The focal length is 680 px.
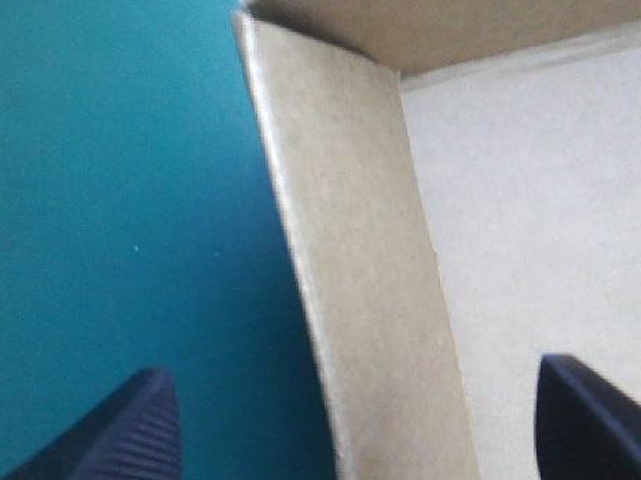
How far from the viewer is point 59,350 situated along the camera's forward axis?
9.85 inches

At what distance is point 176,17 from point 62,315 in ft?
0.37

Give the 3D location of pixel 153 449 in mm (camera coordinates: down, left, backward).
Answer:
(32, 26, -107)

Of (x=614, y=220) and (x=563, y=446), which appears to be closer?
(x=563, y=446)

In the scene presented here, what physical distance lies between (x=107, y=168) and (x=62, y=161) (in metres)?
0.02

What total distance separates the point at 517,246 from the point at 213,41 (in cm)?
12.7

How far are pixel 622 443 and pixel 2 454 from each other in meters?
0.23

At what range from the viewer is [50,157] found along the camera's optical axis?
246mm

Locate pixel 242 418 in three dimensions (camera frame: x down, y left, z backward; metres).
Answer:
(0.064, 0.028, -0.247)

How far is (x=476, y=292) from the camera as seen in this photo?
23.3 centimetres

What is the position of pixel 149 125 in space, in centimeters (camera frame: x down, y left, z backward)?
(-4.0, 6.0, -24.3)

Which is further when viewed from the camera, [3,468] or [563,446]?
[3,468]

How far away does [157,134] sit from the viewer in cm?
24.3

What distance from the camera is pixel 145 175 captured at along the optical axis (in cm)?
24.4

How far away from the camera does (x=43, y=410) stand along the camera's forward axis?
0.826 ft

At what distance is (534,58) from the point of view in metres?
0.23

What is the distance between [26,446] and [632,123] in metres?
0.24

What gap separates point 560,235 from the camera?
23.0 centimetres

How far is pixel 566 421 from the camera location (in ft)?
0.34

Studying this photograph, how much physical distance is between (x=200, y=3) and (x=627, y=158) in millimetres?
156
